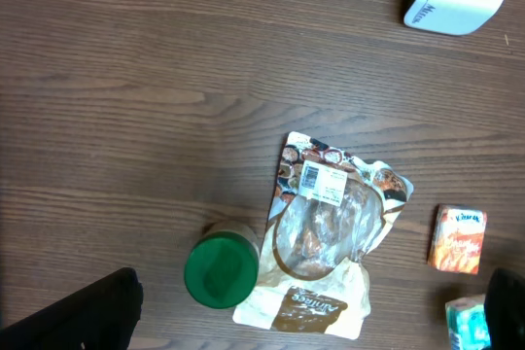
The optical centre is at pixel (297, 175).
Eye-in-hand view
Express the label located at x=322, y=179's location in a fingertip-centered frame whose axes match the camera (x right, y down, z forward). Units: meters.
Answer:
(0.028, -0.030, 0.245)
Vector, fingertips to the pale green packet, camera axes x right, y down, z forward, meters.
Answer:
(0.184, 0.139, 0.250)
